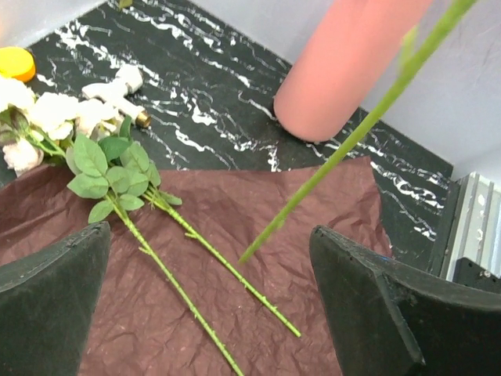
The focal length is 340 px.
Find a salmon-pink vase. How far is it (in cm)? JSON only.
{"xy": [355, 43], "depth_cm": 41.1}
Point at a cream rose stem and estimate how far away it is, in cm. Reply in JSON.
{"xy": [147, 250], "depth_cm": 39.0}
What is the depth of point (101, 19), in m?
0.597
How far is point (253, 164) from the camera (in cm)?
52.0
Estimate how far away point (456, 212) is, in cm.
57.5
